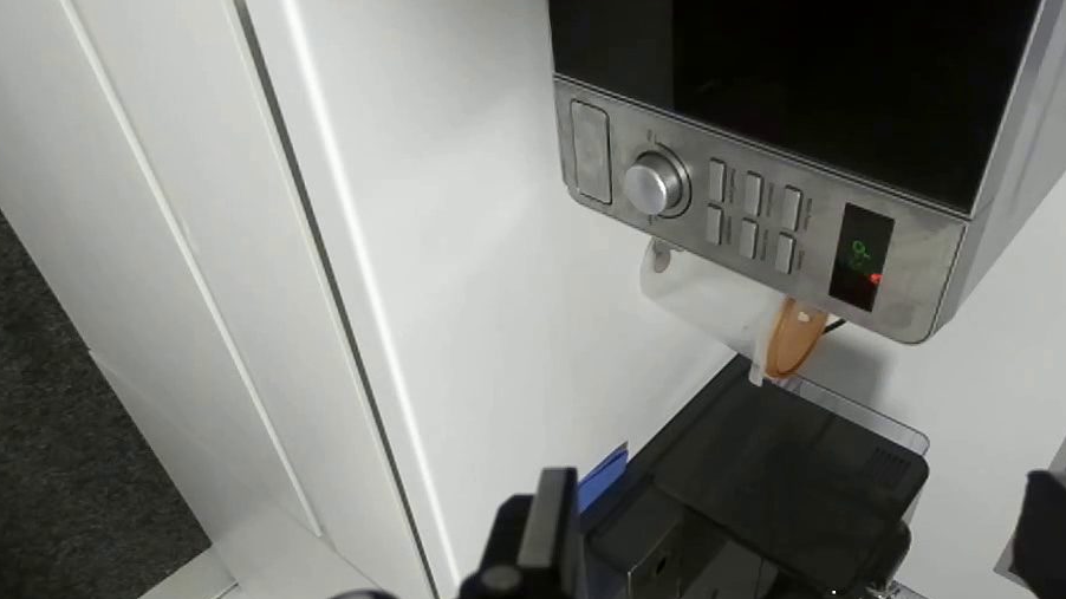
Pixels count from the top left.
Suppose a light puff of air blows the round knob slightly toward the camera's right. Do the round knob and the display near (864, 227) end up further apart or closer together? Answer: Closer together.
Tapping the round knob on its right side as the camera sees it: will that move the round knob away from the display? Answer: Yes.
